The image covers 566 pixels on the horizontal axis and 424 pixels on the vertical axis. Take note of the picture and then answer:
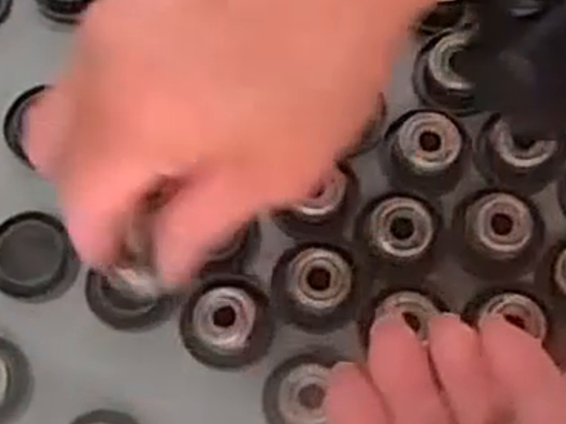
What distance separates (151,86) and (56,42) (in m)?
0.158

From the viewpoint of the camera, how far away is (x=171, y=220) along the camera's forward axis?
0.959ft

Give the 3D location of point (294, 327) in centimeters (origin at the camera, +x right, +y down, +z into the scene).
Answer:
(0.4, 4.0, 35.7)

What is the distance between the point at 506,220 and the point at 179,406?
129 millimetres

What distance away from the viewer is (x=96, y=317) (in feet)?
1.169

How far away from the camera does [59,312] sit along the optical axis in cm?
35.9

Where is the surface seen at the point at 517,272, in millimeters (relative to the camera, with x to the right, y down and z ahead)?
(82, 22, 366)

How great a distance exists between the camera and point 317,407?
335mm

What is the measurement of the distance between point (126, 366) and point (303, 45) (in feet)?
0.466

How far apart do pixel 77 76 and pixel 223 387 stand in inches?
5.10

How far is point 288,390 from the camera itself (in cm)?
33.8

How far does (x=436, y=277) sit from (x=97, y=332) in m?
0.120

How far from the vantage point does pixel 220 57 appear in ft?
0.845

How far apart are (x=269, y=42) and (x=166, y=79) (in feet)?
0.088

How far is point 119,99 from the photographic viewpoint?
0.258m

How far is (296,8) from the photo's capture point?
25.9 centimetres

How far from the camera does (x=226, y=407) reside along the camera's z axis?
343mm

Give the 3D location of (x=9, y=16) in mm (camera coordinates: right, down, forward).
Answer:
(-105, -75, 403)
